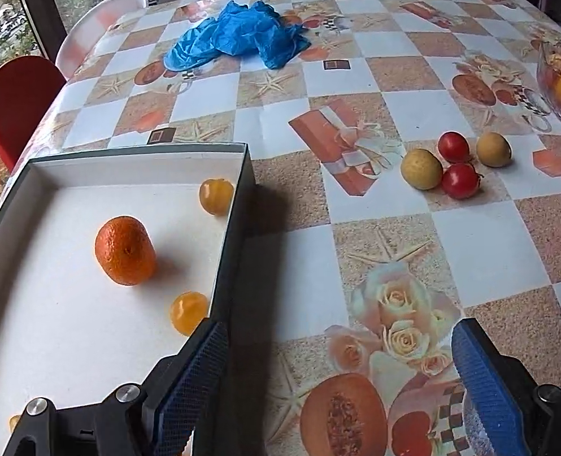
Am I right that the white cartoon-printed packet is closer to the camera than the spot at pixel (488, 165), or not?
not in view
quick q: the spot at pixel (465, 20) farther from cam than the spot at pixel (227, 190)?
yep
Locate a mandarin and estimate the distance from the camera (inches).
(125, 249), 6.9 inches
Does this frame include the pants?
nope
